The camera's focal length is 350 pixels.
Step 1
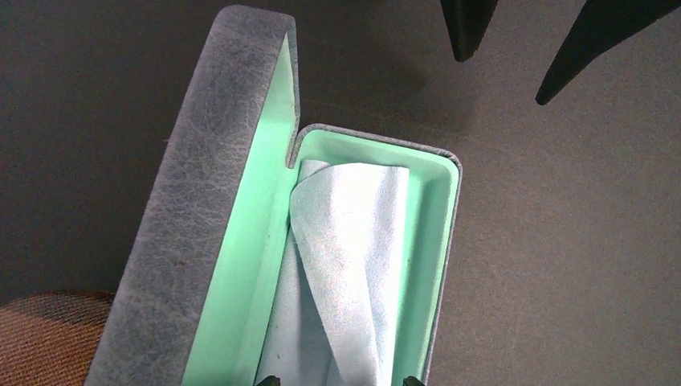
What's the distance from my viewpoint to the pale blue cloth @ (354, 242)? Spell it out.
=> Thirteen centimetres.
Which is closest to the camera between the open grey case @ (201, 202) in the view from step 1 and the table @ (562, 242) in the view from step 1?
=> The open grey case.
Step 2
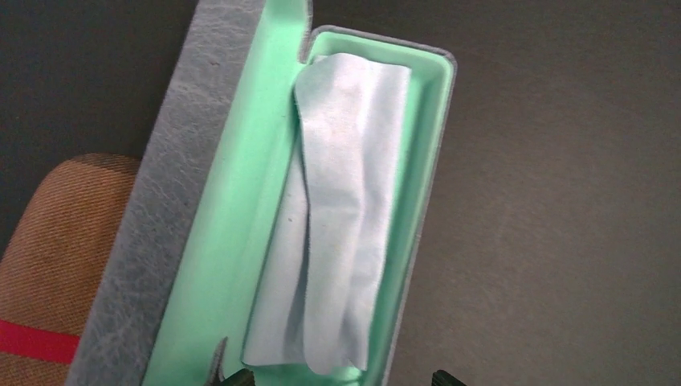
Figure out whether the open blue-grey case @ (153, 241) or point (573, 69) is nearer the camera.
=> The open blue-grey case @ (153, 241).
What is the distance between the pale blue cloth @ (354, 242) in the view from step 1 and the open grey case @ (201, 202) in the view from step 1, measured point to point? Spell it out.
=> Seven centimetres.
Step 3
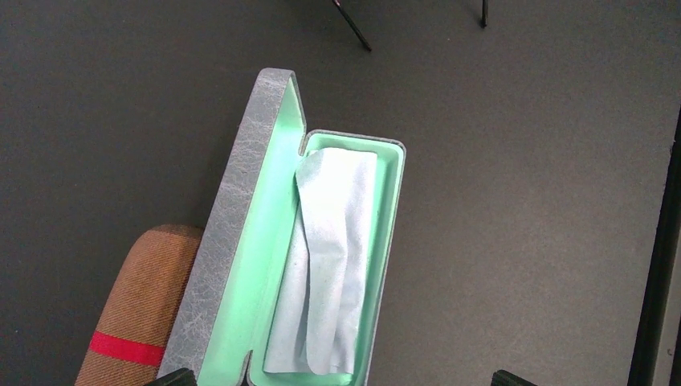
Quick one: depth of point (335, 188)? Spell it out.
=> Twenty-one centimetres.
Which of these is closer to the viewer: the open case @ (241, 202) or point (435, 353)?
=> The open case @ (241, 202).
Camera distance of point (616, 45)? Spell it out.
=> Twenty-five centimetres.
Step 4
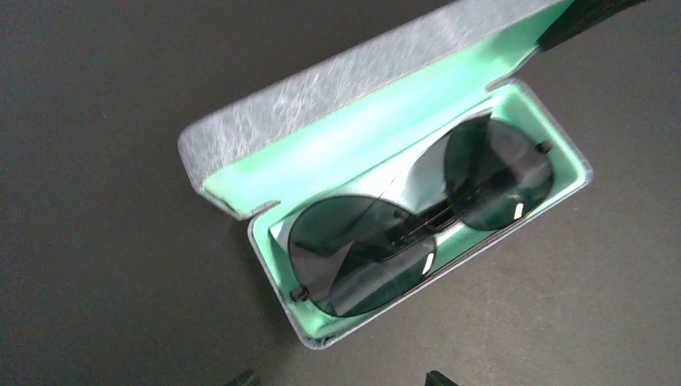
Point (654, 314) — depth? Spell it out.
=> Nineteen centimetres.
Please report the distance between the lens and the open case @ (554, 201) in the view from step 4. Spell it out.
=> Sixteen centimetres.
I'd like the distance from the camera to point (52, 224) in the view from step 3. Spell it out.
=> Twenty-four centimetres.
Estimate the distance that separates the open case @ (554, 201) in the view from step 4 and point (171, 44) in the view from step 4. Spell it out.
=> Twenty-two centimetres.
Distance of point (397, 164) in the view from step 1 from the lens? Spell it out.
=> Fourteen centimetres.
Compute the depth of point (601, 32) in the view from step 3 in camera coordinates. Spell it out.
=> Twenty-six centimetres.
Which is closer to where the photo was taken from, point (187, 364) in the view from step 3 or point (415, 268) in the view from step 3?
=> Point (187, 364) in the view from step 3.
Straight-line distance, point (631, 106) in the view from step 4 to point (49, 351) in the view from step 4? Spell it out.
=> Thirty-five centimetres.
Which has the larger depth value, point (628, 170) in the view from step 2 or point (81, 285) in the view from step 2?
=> Point (628, 170) in the view from step 2.
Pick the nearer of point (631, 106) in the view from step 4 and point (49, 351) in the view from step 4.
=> Point (49, 351) in the view from step 4.
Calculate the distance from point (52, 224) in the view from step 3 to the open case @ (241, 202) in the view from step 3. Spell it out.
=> Eighteen centimetres.
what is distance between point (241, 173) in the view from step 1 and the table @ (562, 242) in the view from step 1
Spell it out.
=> Fifteen centimetres.
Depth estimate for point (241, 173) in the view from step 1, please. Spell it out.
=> Seven centimetres.
